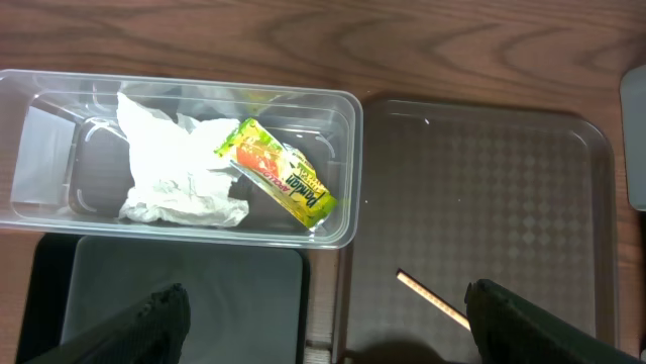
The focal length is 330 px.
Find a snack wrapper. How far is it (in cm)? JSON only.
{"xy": [275, 165], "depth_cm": 35.5}
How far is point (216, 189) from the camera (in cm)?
33.7
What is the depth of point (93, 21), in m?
0.396
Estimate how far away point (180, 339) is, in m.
0.091
